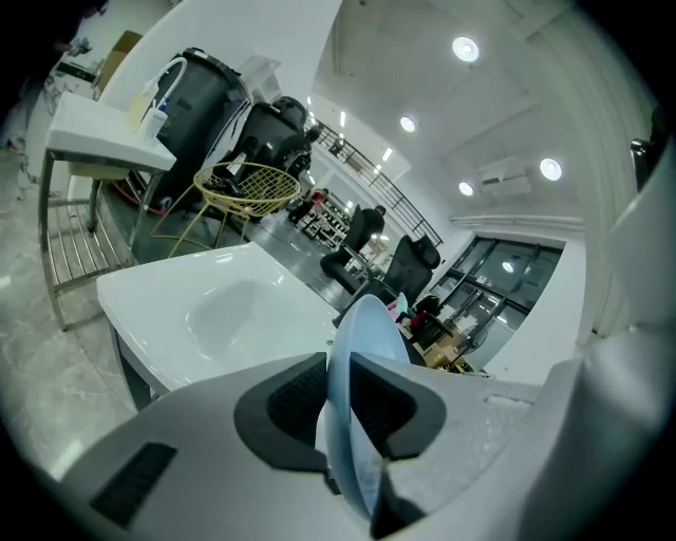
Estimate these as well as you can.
<question>Give me the range from the camera to the sink basin at (217,306). Reply in plain English.</question>
<answer>I'd say 0.24 metres.</answer>
<question>Say how far the sink basin at (217,306) is from pixel (352,134). Reply in plain English.</question>
<answer>Around 7.32 metres.</answer>
<question>So how far away from us is pixel (401,136) in this picture? Reply in plain English.</question>
<answer>It's roughly 4.62 metres from the lens.</answer>
